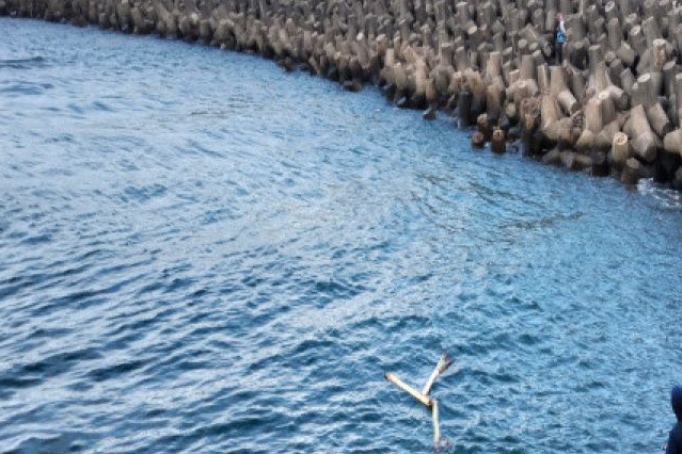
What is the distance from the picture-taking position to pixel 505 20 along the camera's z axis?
150 feet

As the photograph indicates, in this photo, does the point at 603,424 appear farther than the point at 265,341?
No

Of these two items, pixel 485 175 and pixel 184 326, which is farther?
pixel 485 175

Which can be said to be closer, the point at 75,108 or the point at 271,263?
the point at 271,263

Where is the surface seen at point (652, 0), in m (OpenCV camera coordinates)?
(12.47, -9.09, 41.35)

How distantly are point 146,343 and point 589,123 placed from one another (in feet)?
53.4

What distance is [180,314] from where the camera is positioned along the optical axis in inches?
832

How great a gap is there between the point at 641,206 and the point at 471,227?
4582 mm

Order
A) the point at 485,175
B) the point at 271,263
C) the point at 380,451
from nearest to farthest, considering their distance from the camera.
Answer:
the point at 380,451 → the point at 271,263 → the point at 485,175

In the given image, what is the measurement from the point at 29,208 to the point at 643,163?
16816mm

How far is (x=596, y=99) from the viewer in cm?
3018

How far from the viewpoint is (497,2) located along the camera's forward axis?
49.2 meters

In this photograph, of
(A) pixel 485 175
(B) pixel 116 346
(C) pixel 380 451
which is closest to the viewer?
(C) pixel 380 451

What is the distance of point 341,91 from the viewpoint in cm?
4782

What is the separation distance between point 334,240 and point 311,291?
388 cm

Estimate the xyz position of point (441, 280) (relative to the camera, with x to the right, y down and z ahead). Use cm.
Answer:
(221, 119, 2288)

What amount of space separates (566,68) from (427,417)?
782 inches

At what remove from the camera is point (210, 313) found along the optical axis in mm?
21199

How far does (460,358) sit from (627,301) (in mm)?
4223

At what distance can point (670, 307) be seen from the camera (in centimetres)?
1999

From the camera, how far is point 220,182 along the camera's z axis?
3239cm

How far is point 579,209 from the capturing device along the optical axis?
89.3ft

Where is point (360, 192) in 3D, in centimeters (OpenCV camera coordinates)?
(58, -101, 3068)
